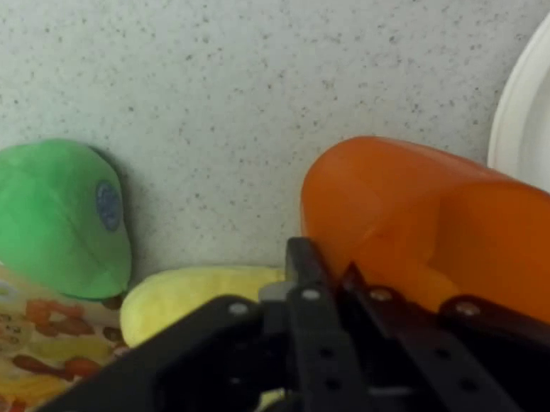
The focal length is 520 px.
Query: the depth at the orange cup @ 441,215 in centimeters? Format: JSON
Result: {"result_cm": 17.2}
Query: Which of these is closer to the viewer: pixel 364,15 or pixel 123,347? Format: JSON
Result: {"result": "pixel 364,15"}
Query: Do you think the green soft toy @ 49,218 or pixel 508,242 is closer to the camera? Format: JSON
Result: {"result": "pixel 508,242"}
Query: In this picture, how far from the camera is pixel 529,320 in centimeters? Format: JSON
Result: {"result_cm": 12.3}
